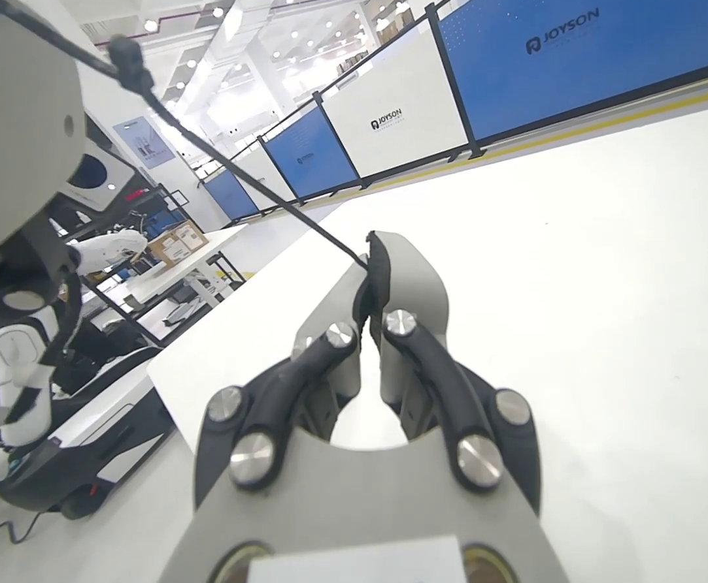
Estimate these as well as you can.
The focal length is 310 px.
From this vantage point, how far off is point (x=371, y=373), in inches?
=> 11.0 inches
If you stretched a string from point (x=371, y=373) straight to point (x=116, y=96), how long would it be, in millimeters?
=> 6255 millimeters
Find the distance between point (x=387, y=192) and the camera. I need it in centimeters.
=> 64.3 centimeters
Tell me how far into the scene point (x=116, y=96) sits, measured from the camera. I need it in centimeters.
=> 440.5 centimeters
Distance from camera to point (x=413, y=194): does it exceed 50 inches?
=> no
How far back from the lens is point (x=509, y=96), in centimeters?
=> 193.1 centimeters
